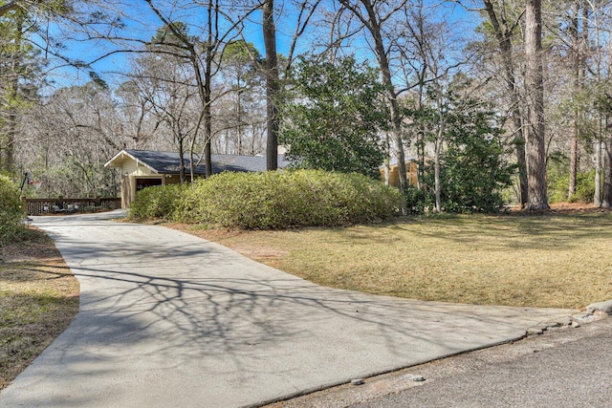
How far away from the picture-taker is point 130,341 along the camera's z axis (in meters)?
3.69

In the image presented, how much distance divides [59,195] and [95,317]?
88.6ft

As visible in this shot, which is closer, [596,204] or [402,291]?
[402,291]

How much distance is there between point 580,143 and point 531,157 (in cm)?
360

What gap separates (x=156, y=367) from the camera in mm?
3154

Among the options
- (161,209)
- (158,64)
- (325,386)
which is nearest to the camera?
(325,386)

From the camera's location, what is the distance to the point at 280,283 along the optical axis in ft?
19.4

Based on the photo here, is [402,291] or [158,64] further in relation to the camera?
[158,64]

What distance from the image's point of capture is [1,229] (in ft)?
27.6

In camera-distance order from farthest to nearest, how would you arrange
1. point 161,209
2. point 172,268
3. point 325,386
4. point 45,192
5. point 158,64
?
point 45,192 → point 158,64 → point 161,209 → point 172,268 → point 325,386

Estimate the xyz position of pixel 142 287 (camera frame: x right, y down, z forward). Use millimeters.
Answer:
(-2188, 1110, 5586)

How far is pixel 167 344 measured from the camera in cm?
362

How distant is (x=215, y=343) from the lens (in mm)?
3643

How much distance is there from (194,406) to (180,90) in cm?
2107

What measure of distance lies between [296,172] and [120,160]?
1693 cm

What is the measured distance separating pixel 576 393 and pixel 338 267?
447cm

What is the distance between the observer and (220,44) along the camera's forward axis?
1495cm

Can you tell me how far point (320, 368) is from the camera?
3156mm

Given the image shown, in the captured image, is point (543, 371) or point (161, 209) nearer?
point (543, 371)

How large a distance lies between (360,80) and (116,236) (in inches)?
383

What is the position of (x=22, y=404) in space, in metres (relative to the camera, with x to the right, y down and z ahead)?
(-1.76, 1.25, 2.61)

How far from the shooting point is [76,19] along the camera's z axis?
6859 millimetres

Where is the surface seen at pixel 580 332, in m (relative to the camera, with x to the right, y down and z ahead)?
(2.59, 1.21, 3.94)
